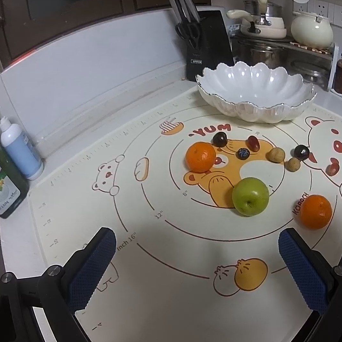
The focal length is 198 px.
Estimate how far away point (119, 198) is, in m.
0.294
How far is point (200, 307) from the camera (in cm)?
18.1
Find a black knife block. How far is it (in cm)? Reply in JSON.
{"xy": [206, 41], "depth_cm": 46.9}
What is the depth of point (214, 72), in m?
0.486
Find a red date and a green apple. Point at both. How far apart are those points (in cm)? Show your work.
Red date: at (333, 168), depth ≈ 27.9 cm
Green apple: at (250, 197), depth ≈ 23.2 cm
Difference in the image plane ≈ 17.1 cm
Depth difference = 27.9 − 23.2 = 4.7 cm
Distance = √(difference in the image plane² + depth difference²) = √(17.1² + 4.7²) = 17.7 cm
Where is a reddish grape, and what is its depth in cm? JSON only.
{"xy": [253, 142], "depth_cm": 33.5}
